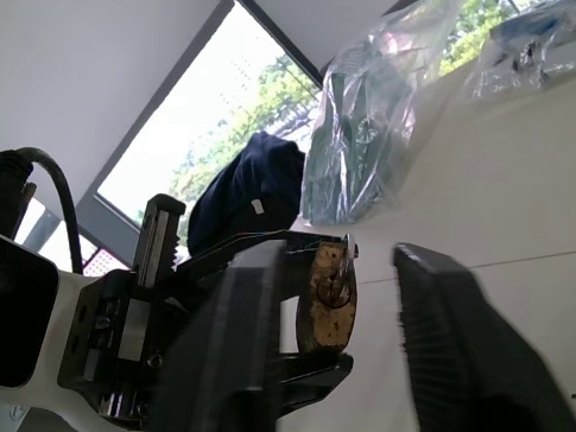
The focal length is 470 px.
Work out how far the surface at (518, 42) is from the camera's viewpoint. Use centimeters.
Around 44.9 cm.

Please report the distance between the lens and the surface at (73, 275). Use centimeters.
Around 16.4 cm.

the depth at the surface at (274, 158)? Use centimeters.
Around 100.9 cm.

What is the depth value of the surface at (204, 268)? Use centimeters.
Around 16.3 cm.

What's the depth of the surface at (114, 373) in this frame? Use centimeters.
Around 13.9 cm.

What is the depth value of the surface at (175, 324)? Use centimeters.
Around 15.6 cm.

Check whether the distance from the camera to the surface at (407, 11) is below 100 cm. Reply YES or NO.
YES.

